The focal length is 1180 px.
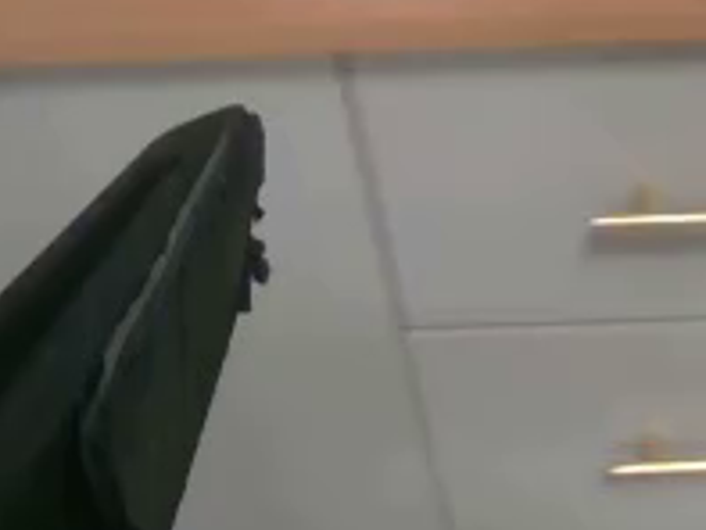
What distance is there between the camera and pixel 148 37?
0.59 m

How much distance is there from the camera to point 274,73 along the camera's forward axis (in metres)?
0.60

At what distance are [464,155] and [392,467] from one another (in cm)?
28.1

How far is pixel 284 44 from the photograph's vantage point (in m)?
0.57

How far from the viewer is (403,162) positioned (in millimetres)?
626

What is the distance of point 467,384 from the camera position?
74.7cm

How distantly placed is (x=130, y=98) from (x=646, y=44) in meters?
0.26

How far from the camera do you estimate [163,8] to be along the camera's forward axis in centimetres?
59.8

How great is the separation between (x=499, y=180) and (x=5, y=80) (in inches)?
9.83

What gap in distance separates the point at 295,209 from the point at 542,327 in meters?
0.16

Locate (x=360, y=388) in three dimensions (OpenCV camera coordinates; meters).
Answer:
(0.009, 0.077, 0.763)

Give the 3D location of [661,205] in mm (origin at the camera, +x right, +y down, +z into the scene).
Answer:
(167, -31, 621)

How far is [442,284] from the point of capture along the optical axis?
27.04 inches

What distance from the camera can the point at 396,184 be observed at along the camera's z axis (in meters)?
0.64

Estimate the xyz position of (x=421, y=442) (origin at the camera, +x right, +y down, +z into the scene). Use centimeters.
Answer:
(4.9, 11.6, 79.5)

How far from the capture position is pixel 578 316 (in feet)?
2.27
